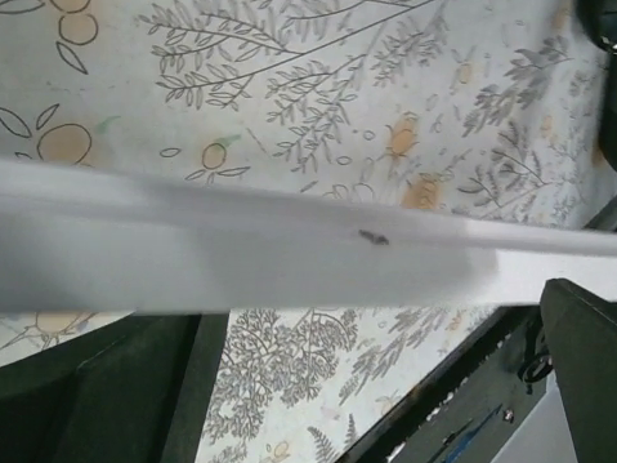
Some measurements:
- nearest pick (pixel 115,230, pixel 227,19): pixel 115,230
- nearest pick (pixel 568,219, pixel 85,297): pixel 85,297
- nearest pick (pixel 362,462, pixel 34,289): pixel 34,289
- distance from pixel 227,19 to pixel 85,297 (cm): 9.7
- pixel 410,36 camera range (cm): 21.6
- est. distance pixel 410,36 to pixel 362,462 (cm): 22.2
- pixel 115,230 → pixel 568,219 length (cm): 36.5
